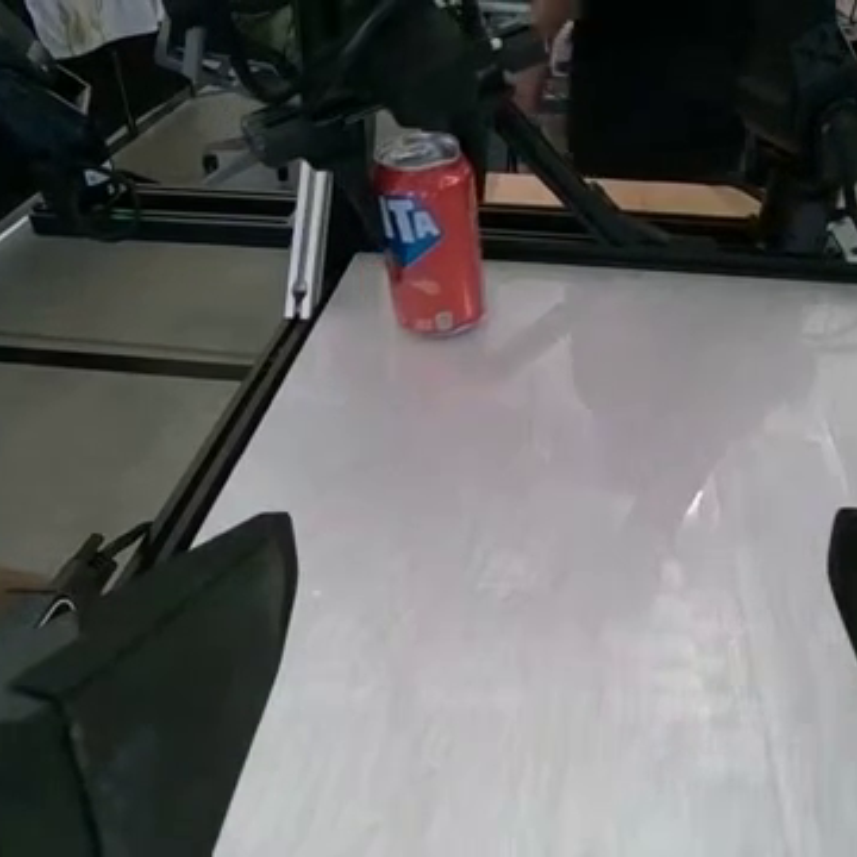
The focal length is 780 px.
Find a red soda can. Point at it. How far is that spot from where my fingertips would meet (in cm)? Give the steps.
Where the fingertips would meet: pixel (569, 555), depth ≈ 10.9 cm
Red soda can: pixel (429, 232), depth ≈ 48.8 cm
Forward = object depth − fingertip depth = 48.8 − 10.9 = 37.9 cm
Right of the fingertips ≈ -5.1 cm
Down from the fingertips ≈ -13.9 cm
Total distance = √(forward² + right² + down²) = √(37.9² + (-5.1)² + (-13.9)²) = 40.7 cm
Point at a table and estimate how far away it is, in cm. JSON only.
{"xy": [474, 453], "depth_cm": 44.6}
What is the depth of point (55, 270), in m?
2.328
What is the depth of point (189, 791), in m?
0.077
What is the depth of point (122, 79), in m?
2.913
